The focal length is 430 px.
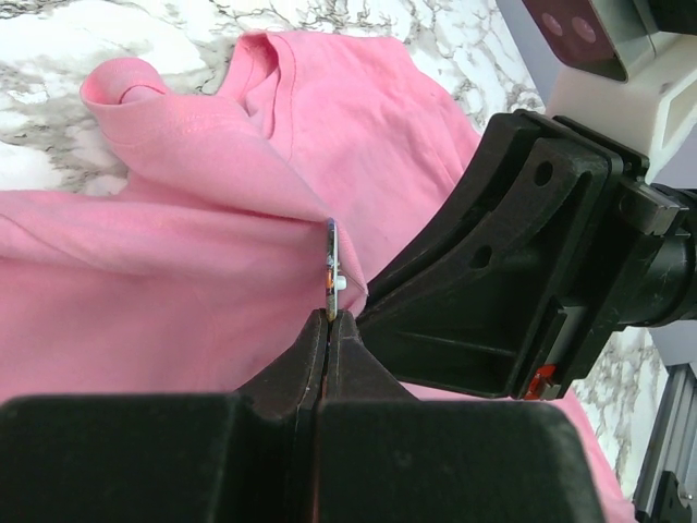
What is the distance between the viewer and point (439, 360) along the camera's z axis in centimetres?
17.4

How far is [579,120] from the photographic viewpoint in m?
0.150

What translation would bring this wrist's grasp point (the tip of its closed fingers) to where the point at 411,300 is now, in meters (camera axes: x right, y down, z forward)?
(0.028, -0.006, 0.008)

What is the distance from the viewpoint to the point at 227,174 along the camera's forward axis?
0.183 meters

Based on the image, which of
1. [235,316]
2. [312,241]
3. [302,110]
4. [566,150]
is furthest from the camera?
[302,110]

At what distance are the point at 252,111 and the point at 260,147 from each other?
0.120m

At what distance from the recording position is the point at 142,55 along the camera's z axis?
0.256m

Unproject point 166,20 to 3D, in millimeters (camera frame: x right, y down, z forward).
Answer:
(-120, -159, 272)

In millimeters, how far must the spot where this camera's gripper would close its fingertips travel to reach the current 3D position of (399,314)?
26

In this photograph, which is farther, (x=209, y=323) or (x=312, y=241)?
(x=209, y=323)

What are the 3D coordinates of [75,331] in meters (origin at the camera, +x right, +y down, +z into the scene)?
(-0.127, 0.030, 0.195)

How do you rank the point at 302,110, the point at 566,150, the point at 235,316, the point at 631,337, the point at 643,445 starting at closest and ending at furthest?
1. the point at 566,150
2. the point at 235,316
3. the point at 302,110
4. the point at 643,445
5. the point at 631,337

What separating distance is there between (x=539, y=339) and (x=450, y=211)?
0.057 meters

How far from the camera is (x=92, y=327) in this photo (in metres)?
0.199

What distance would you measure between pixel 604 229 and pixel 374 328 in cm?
8.6

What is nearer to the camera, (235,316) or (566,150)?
(566,150)

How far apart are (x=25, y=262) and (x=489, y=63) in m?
0.536

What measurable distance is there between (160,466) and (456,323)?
146 millimetres

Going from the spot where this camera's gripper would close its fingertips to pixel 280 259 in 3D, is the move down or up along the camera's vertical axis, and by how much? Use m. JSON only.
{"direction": "up", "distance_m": 0.022}

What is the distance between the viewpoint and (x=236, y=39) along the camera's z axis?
11.92 inches

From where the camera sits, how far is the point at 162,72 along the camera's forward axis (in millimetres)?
262

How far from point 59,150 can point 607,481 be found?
1.886 ft

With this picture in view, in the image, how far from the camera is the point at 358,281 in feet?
0.531

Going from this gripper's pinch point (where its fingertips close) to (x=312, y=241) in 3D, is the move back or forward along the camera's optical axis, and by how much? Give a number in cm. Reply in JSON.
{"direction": "forward", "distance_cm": 3.2}

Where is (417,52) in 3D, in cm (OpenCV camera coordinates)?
(6.9, -22.2, 44.0)

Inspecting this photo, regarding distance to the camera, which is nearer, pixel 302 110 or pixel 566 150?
pixel 566 150

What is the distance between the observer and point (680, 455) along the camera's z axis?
604 millimetres
